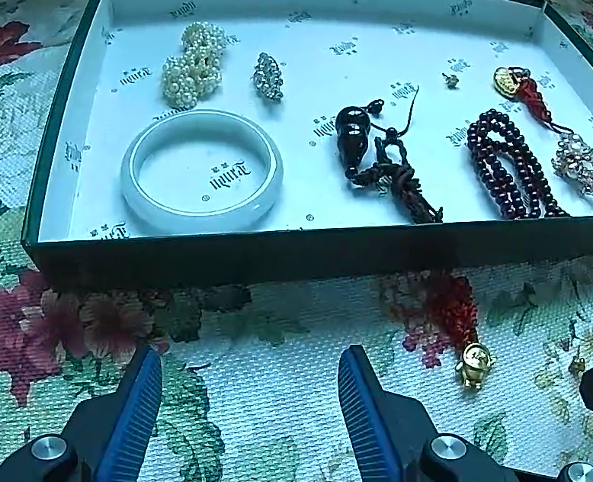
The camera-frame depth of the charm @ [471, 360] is 0.16 m.
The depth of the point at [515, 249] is 0.18 m.
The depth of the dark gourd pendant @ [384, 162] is 0.21 m.
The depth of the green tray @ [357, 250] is 0.16 m.
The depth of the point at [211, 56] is 0.24 m.
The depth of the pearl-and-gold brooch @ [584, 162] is 0.23 m.
